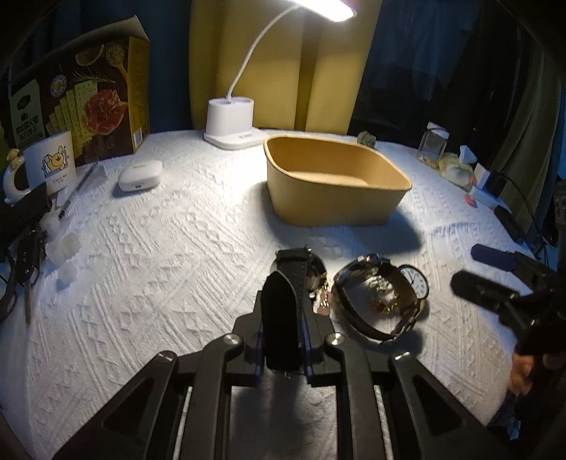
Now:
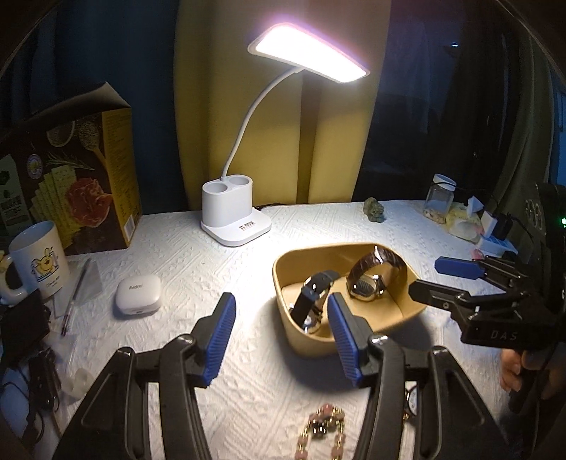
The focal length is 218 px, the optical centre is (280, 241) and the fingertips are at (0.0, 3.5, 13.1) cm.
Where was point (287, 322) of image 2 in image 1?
[274, 179]
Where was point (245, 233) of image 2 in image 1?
[243, 140]
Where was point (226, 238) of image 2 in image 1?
[226, 141]
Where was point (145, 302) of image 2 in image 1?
[145, 176]
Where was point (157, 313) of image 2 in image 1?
[154, 189]
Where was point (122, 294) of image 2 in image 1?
[125, 173]
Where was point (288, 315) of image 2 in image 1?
[276, 165]
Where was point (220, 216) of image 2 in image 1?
[222, 126]
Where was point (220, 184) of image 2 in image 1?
[225, 101]
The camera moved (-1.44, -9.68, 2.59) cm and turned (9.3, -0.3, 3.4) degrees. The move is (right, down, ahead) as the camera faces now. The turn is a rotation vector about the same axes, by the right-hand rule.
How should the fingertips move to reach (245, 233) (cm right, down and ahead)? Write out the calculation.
Same point in image 1: (243, 140)
Lens distortion: too large to triangulate
Depth ≈ 33.0 cm
Right of the camera = (x − centre x) × depth / focal length = (245 − 280) × 33.0 / 218 = -5.3 cm
Down from the camera = (y − centre y) × depth / focal length = (233 − 241) × 33.0 / 218 = -1.2 cm
From the fingertips = (right, down, depth) − fingertips = (-5.3, -1.2, 33.0) − (0.0, 3.5, 13.1) = (-5.3, -4.7, 19.9) cm
Between the fingers? no
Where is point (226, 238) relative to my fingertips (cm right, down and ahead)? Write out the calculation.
Same point in image 1: (226, 141)
Lens distortion: too large to triangulate
Depth ≈ 31.6 cm
Right of the camera = (x − centre x) × depth / focal length = (226 − 280) × 31.6 / 218 = -7.8 cm
Down from the camera = (y − centre y) × depth / focal length = (238 − 241) × 31.6 / 218 = -0.4 cm
From the fingertips = (right, down, depth) − fingertips = (-7.8, -0.4, 31.6) − (0.0, 3.5, 13.1) = (-7.8, -3.9, 18.5) cm
Between the fingers? no
